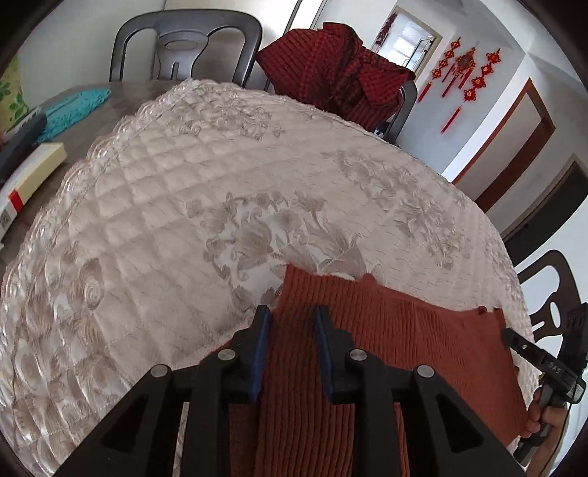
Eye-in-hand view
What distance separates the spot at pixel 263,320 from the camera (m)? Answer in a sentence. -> Looking through the camera, the spot at pixel 263,320 is about 0.096m away.
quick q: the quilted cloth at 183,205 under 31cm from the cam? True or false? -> True.
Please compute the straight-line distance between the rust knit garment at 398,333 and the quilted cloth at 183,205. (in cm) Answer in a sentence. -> The segment joining the rust knit garment at 398,333 and the quilted cloth at 183,205 has a length of 17.6cm.
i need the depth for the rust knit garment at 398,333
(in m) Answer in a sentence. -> The camera sees the rust knit garment at 398,333 at a depth of 0.129m.
